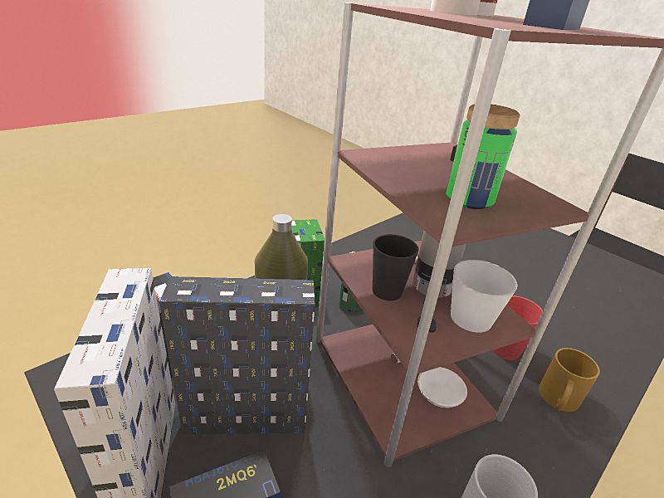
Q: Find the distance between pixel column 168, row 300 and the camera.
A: Its depth is about 53.1 cm.
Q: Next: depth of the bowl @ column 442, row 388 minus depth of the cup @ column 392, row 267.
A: The bowl @ column 442, row 388 is 15.2 cm farther back.
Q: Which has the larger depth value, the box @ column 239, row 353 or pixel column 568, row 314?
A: I'd go with pixel column 568, row 314.
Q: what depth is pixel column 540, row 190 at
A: Estimated at 58.8 cm.
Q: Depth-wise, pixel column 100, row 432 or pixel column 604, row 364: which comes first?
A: Pixel column 100, row 432 is in front.
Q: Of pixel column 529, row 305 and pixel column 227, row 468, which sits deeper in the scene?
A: The more distant is pixel column 529, row 305.
